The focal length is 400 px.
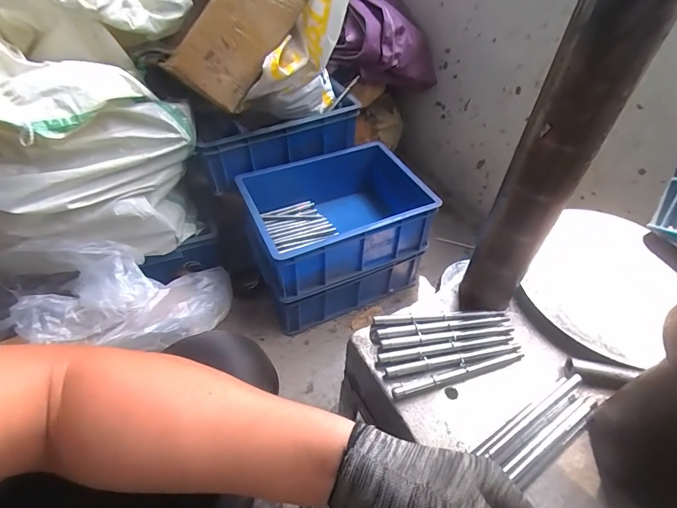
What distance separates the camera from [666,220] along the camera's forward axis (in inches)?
21.32

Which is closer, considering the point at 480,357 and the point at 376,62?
the point at 480,357

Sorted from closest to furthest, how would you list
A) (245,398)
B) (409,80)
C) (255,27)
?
(245,398), (255,27), (409,80)

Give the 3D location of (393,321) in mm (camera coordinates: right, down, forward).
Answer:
(66, 81, 477)

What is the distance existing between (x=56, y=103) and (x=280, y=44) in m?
0.40

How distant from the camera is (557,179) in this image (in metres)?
0.36

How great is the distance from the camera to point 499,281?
46.9 centimetres

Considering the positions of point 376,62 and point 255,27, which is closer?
point 255,27

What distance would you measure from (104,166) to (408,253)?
26.26 inches

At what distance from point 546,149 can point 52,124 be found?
2.442 ft

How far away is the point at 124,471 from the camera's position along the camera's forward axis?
11.90 inches

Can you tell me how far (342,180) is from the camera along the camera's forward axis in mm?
1062

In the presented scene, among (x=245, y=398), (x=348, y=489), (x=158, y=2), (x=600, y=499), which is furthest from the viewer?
(x=158, y=2)

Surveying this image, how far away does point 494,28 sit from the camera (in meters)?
0.99

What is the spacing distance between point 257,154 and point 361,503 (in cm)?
80.7

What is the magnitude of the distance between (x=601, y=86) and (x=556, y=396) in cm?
29.9

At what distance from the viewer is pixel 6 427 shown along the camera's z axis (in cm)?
27.4

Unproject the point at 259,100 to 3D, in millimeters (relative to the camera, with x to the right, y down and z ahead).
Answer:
(-176, -344, 900)

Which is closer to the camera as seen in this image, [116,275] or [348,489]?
[348,489]

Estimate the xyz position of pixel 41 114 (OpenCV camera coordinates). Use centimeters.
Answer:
(-48.9, -23.0, 66.9)

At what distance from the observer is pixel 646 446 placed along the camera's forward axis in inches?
12.95

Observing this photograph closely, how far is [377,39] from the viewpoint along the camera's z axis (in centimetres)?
97.1

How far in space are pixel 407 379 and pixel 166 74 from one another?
0.71 m
